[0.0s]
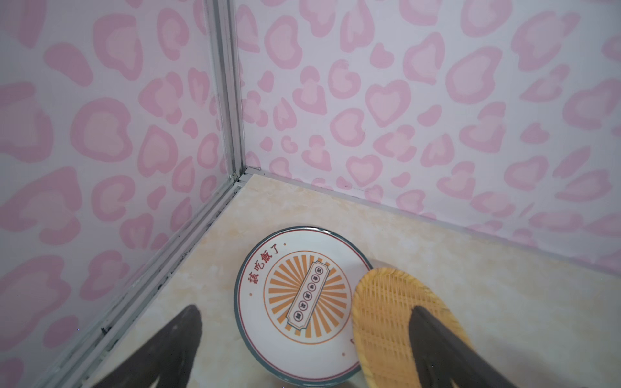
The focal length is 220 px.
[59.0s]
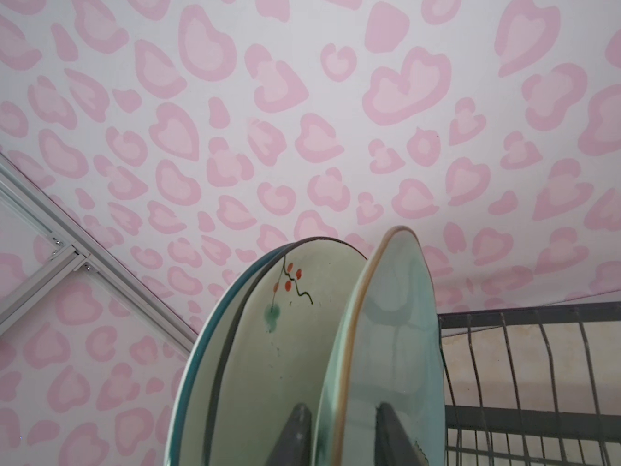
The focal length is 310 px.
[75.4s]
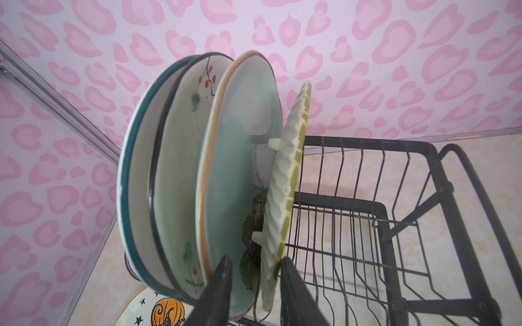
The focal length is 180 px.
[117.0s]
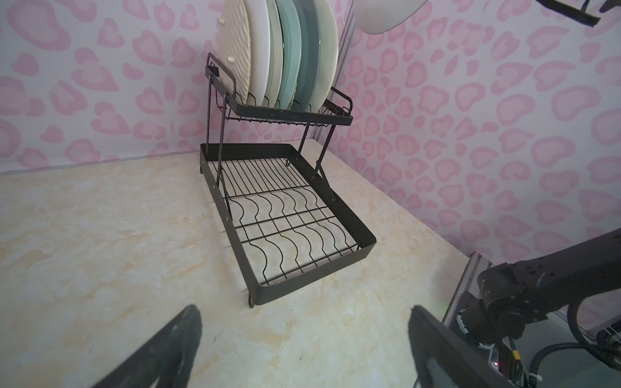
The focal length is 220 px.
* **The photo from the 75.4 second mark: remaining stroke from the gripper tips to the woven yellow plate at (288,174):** 0.5in
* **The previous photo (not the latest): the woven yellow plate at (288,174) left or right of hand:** right
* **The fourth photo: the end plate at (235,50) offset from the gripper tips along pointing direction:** 12.8in
